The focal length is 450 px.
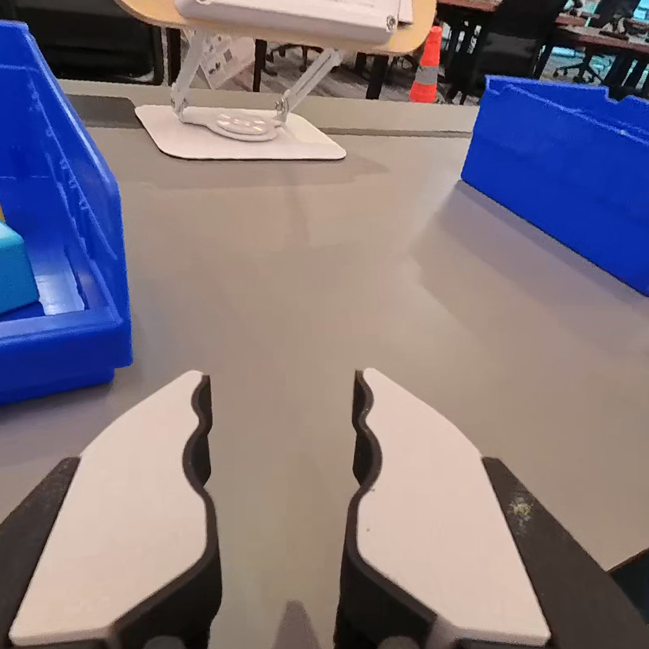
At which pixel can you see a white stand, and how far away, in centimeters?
[244,128], 57.1 centimeters

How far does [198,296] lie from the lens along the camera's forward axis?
0.305 metres

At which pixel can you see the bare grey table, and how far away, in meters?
[302, 266], 0.364 meters

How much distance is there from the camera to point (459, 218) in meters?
0.510

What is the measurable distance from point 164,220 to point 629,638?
15.30 inches

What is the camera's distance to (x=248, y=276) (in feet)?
1.105

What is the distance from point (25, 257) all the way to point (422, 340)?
246 millimetres

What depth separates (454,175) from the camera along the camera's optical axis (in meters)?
0.619

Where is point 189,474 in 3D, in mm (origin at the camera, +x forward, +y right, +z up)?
(82, -27, -30)

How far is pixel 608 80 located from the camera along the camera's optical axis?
4.082m

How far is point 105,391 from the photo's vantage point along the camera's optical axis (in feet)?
0.723

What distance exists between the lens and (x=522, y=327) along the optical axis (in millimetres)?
358

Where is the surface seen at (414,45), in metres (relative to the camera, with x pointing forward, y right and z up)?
(0.539, 0.087, 0.278)

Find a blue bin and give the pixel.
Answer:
(77, 174)

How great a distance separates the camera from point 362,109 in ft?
2.620
